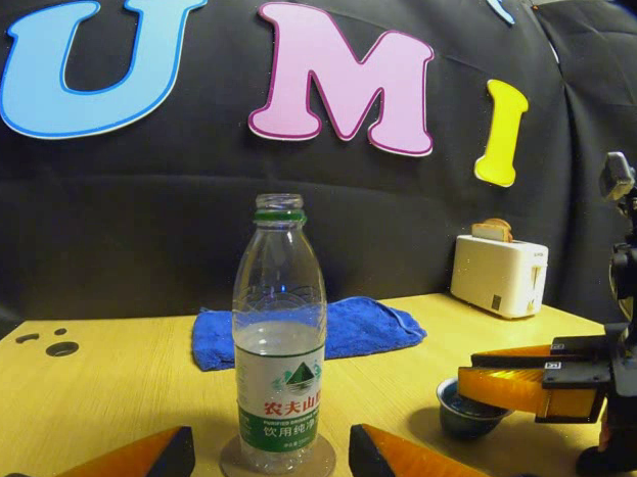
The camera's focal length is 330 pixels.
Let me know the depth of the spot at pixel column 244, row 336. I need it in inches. The camera is 7.1in from the spot at pixel column 244, row 336.
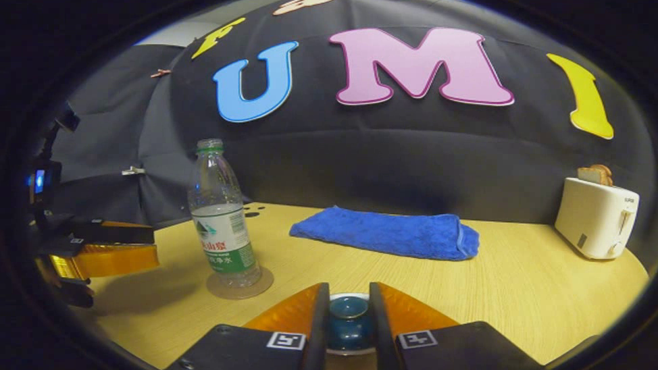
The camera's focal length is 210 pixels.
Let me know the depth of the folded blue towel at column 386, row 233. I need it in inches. The camera is 13.5in from the folded blue towel at column 386, row 233.
